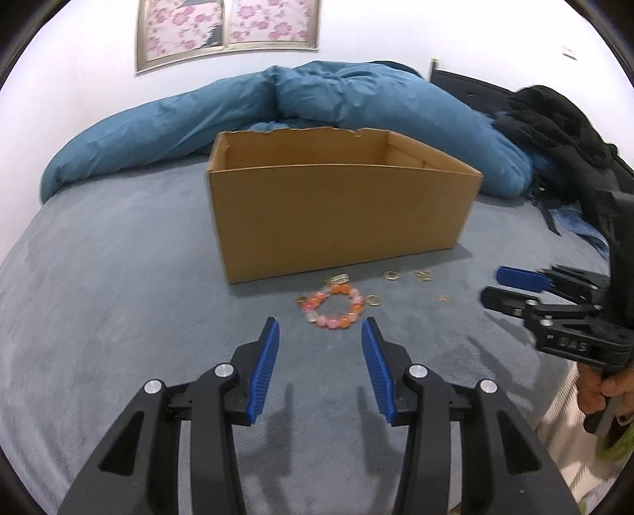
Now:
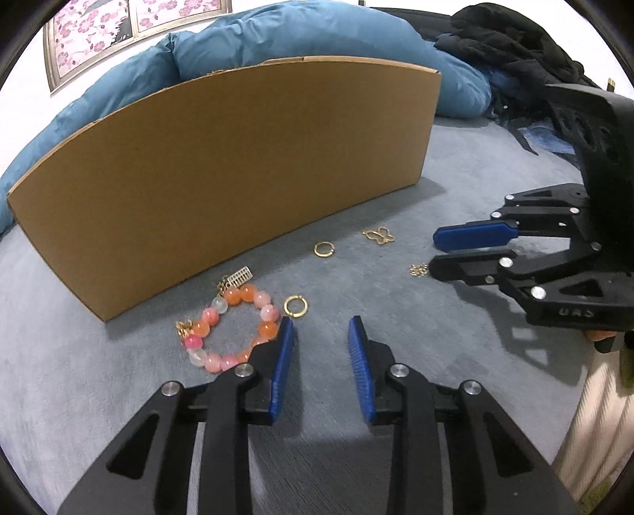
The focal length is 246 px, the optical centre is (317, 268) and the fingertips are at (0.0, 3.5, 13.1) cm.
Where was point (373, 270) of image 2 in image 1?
[419, 292]
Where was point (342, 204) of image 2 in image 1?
[403, 251]
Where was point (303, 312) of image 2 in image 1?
[378, 303]
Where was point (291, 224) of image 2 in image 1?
[373, 256]
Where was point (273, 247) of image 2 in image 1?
[357, 268]
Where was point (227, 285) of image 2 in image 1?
[330, 281]
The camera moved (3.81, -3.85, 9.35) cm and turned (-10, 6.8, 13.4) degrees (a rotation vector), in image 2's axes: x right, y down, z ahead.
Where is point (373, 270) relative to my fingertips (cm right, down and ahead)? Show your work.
Same point in image 1: (419, 292)
Lens distortion: small
With the camera's turn undone = (419, 292) rotated by (10, -6.8, -13.4) degrees = (385, 229)
Disparity in y = 229 - 270 = -41 px
Pixels from centre = 229 - 268 = -39 px
Depth = (focal length * move down - pixels from centre * move ahead) / disparity = (246 * (-3.85) - (-39) * 9.35) / (-41) = (-947.1 - (-364.65)) / (-41) = -582.45 / (-41) = 14.2 cm
Right of the camera = (x - centre x) * depth / focal length = (373 - 317) * 14.2 / 246 = 3.2 cm
Down from the camera = (y - centre y) * depth / focal length = (270 - 268) * 14.2 / 246 = 0.1 cm
From the fingertips = (right, down, depth) - fingertips = (3.2, 0.1, 14.2) - (0.0, 3.5, 13.1) = (3.2, -3.4, 1.1) cm
Is that point where the fingertips would close? no
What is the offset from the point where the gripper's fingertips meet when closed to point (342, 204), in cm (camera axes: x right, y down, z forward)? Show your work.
Same point in image 1: (403, 251)
Lens distortion: too large to triangulate
Depth by eye: about 17.9 cm
Right of the camera: about 1.9 cm
Down from the camera: about -4.8 cm
From the fingertips = (right, down, depth) - fingertips = (1.9, -4.8, 17.9) - (0.0, 3.5, 13.1) = (1.9, -8.3, 4.8) cm
Is that point where the fingertips would close? no
